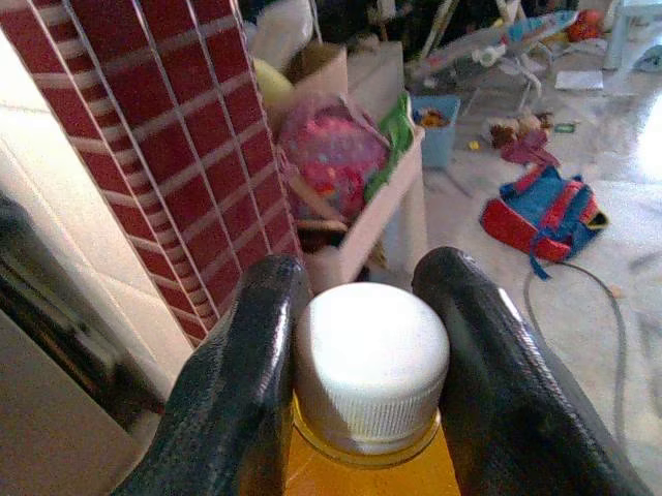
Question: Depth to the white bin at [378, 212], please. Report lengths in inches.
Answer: Around 30.6 in.

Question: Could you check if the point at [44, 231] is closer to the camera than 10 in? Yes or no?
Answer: No.

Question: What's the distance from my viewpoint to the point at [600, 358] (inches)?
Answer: 33.5 in.

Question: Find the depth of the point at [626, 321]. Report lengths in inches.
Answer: Depth: 35.4 in.

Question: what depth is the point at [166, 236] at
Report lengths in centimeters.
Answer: Somewhere near 36.7 cm.

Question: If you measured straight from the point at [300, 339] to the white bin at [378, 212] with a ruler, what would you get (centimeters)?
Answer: I get 71.4 cm.

